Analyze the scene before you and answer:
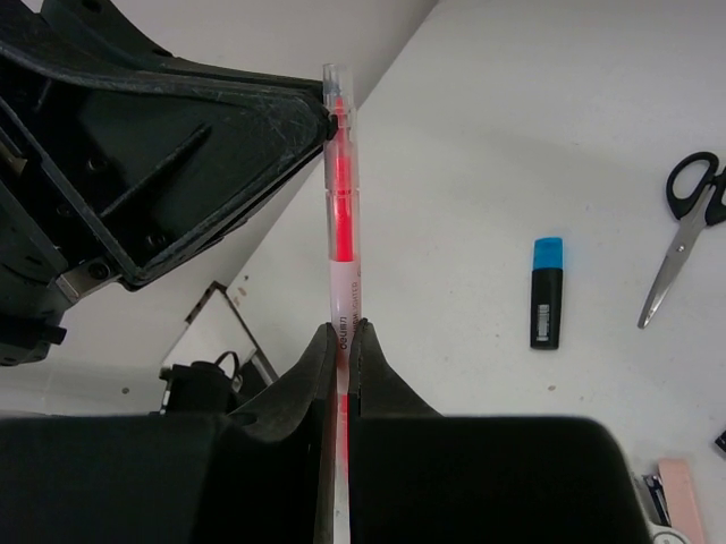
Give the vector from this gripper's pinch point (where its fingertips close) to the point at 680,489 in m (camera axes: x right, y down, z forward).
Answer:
(0.203, 0.115, 0.129)

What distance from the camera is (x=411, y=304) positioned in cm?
50.6

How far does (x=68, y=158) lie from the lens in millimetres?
142

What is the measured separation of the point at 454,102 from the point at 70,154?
546mm

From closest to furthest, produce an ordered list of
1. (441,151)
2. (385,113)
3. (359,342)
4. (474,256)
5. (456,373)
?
(359,342)
(456,373)
(474,256)
(441,151)
(385,113)

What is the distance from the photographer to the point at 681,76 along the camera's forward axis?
0.417 metres

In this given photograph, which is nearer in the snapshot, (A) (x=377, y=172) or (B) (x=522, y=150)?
(B) (x=522, y=150)

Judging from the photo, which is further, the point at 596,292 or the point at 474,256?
the point at 474,256

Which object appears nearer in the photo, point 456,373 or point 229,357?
point 456,373

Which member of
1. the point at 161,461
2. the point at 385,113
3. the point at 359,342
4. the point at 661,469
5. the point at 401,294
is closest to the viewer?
the point at 161,461

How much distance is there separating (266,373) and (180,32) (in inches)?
19.01

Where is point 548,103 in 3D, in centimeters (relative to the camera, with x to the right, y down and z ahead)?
(20.7, -19.4, 50.3)

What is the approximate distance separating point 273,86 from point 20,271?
15.2 centimetres

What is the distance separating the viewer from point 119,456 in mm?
32

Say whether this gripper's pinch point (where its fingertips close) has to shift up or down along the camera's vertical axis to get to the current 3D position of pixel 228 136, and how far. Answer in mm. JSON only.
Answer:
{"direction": "up", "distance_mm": 59}

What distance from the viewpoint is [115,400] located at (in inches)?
17.41

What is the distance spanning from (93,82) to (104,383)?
1.304 feet

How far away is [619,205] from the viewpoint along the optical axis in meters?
0.402

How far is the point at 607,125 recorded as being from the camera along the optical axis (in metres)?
0.444

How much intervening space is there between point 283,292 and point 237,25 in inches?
15.46

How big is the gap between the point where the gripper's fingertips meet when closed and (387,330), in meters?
0.367

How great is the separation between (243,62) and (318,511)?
716mm

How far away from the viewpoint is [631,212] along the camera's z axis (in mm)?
393

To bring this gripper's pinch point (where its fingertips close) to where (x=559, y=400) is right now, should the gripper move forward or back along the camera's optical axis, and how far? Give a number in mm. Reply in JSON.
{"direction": "forward", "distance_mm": 216}

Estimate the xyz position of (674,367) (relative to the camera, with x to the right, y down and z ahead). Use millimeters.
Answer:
(227, 68, 325)

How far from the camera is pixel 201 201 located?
14.1 cm

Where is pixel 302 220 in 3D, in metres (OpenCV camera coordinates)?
(-0.100, -0.087, 0.717)
